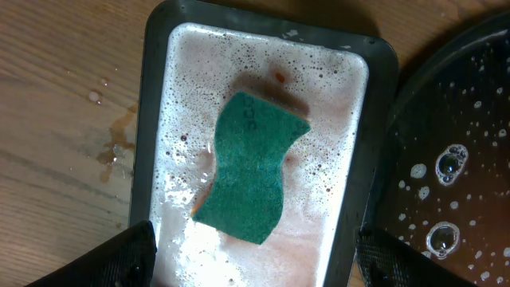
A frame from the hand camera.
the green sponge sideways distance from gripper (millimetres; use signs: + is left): 4
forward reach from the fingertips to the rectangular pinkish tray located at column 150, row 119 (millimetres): 127
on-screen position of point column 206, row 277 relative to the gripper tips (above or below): below
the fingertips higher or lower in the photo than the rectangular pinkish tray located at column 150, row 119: lower
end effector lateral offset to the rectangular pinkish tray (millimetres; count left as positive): 86
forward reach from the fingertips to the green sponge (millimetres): 111
